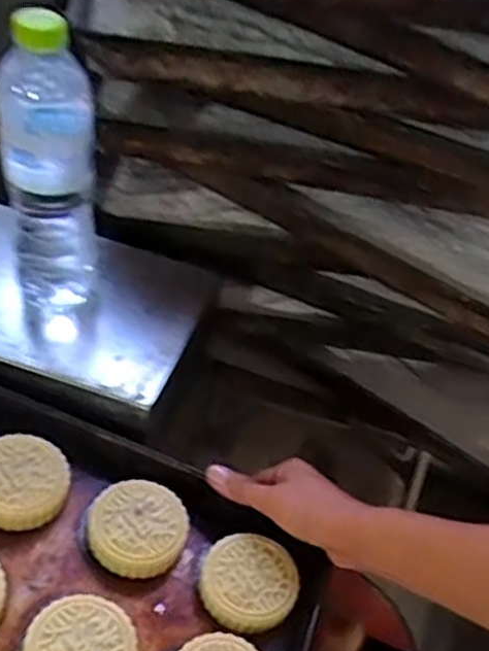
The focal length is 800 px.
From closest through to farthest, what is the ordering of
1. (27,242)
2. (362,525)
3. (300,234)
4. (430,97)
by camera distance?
(362,525), (27,242), (430,97), (300,234)

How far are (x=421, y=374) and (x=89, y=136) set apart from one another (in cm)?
48.8

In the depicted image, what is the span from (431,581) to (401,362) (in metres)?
0.426

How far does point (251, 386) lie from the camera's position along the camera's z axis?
940 mm

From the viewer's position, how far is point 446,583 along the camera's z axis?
0.498 meters

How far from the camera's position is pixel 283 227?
0.810 metres

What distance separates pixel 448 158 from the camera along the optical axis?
2.418 feet

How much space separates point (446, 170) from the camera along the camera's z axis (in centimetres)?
75.3

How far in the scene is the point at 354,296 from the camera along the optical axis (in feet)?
2.769

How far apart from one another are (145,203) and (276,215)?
0.472 feet

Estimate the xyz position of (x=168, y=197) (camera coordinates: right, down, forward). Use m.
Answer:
(-0.079, -0.132, 0.856)

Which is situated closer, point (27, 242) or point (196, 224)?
point (27, 242)

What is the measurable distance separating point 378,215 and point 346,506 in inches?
14.01

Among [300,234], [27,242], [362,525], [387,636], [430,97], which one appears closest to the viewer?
[362,525]

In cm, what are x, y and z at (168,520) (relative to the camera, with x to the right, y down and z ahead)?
(-5.6, 14.5, 58.0)

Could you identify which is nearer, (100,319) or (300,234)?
(100,319)

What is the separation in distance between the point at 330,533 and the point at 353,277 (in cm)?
34.5

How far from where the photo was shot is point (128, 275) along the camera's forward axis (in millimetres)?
711

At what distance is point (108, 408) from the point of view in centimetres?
62.7

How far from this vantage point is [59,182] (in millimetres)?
575

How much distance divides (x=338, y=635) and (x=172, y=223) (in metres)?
0.518

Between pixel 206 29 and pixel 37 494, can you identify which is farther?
pixel 206 29

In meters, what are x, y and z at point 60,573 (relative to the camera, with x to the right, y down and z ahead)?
(-0.133, 0.179, 0.561)
